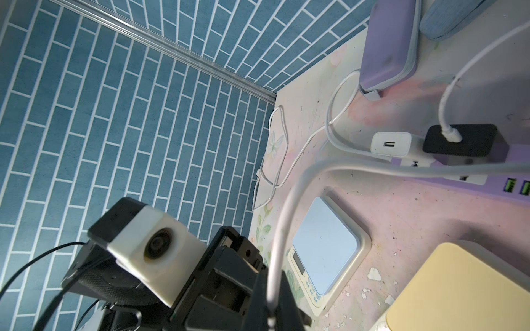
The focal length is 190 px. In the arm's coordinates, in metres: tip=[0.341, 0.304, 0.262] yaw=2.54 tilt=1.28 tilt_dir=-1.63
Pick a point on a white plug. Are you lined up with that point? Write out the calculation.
White plug: pixel (400, 145)
Spot straight below the gripper: (452, 282)
Gap right in the image: about 0.019 m (measured in the arm's xy plane; from this camera angle, the point appears left of the landing spot)
Gap up in the image: about 0.124 m
Image right, in the arm's axes = (cos(yaw), sin(yaw)) = (cos(2.54), sin(2.54)) = (-0.824, 0.566)
Image up, in the arm's axes = (-sin(yaw), cos(yaw)) = (-0.566, -0.824)
Move = gap right * image right + gap up * image up = 0.019 * (-0.824, 0.566) + 0.124 * (-0.566, -0.824) = (-0.086, -0.091) m
Target = tip + move = (0.341, 0.304) + (-0.086, -0.091) = (0.255, 0.213) m
Length of the move = sqrt((-0.086)^2 + (-0.091)^2) = 0.125 m
Lined up (within 0.02 m)? 0.125 >= 0.02, so no
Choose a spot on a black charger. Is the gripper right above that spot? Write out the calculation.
Black charger: pixel (483, 146)
Spot straight below the gripper: (452, 282)
Gap right in the image: about 0.071 m
Gap up in the image: about 0.096 m
Image right, in the arm's axes = (cos(yaw), sin(yaw)) = (cos(2.54), sin(2.54)) = (-0.824, 0.566)
Image up, in the arm's axes = (-sin(yaw), cos(yaw)) = (-0.566, -0.824)
Move = gap right * image right + gap up * image up = 0.071 * (-0.824, 0.566) + 0.096 * (-0.566, -0.824) = (-0.113, -0.039) m
Target = tip + move = (0.341, 0.304) + (-0.113, -0.039) = (0.228, 0.265) m
Length of the move = sqrt((-0.113)^2 + (-0.039)^2) = 0.120 m
Lined up (within 0.02 m)? 0.120 >= 0.02, so no
